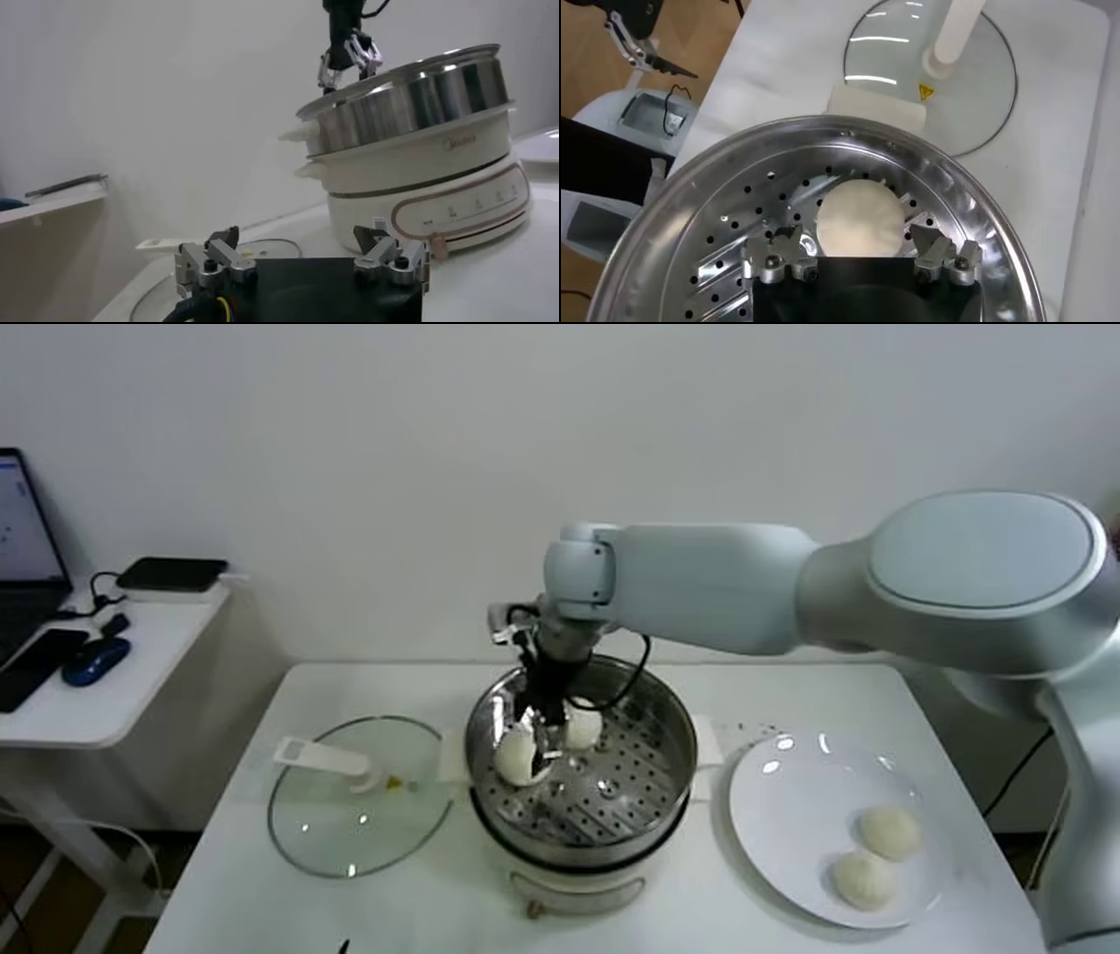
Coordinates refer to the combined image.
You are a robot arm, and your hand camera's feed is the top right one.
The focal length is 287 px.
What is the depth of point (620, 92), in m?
0.948
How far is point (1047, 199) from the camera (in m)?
0.437
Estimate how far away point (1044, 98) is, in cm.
47.0
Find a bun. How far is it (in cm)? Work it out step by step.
Position in the image: (858, 221)
Endpoints: (816, 218), (904, 218)
Size in pixels = 904 - 816 = 88 px
Physical size ≈ 7.6 cm
Distance from the camera = focal length * physical size / size in pixels = 287 * 7.6 / 88 = 24.8 cm
